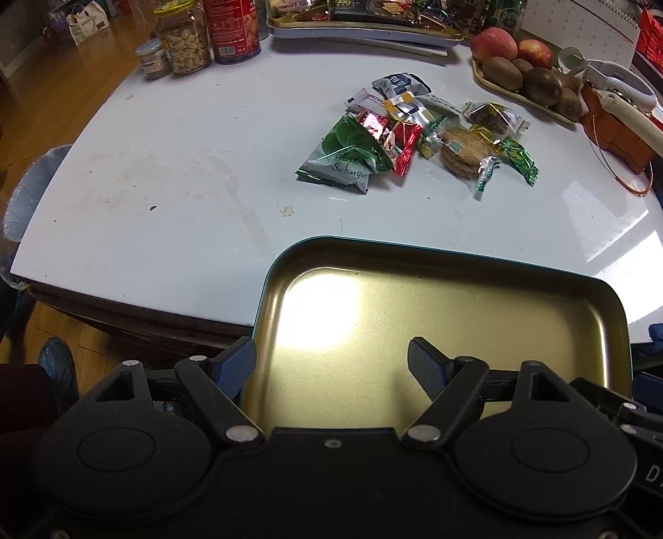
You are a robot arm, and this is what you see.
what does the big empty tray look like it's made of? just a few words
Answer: gold-coloured metal, by the look of it
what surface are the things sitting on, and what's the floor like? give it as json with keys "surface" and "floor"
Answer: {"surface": "glossy white tabletop", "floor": "brown, wood-look"}
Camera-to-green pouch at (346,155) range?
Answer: Approx. 24.6 centimeters.
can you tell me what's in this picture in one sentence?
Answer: a black two-jawed gripper is over an empty gold-coloured tray on a white table, with a pile of wrapped snacks, some fruit and a few jars further back.
